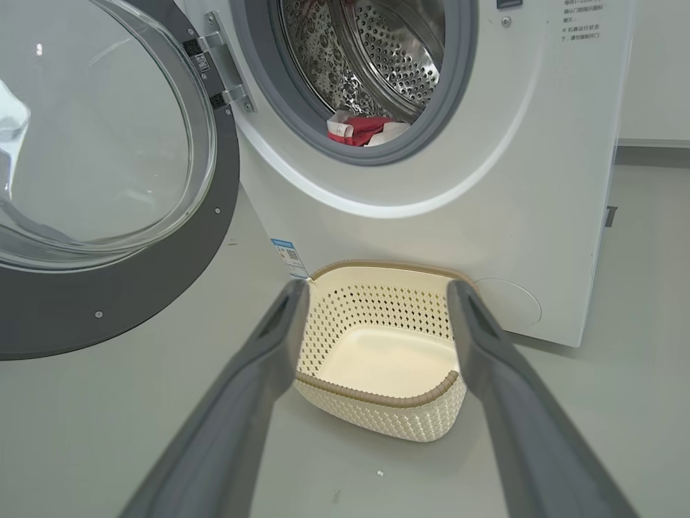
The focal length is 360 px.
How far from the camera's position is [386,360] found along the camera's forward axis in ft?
1.732

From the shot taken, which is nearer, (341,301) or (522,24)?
(522,24)

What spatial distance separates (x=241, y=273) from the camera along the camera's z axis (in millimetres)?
839

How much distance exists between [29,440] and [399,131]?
0.792m

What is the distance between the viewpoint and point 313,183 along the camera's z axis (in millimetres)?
523

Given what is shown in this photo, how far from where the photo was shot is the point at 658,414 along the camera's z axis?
358 millimetres

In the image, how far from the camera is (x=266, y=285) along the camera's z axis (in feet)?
2.531

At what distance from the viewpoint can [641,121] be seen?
66.5cm

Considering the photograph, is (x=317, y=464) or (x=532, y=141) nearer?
(x=532, y=141)

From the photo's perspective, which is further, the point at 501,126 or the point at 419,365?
the point at 419,365

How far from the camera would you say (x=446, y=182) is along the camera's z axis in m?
0.395

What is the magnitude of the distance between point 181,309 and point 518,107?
2.466 feet

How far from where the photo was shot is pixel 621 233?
0.585 meters

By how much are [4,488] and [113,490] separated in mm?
228

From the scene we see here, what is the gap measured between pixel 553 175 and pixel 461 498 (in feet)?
1.088

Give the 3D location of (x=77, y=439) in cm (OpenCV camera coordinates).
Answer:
(-43.6, 29.4, 57.9)

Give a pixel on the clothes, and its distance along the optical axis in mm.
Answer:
(361,131), 478 mm

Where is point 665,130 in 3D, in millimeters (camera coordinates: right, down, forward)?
(634, -255, 654)

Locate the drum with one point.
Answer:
[400, 50]
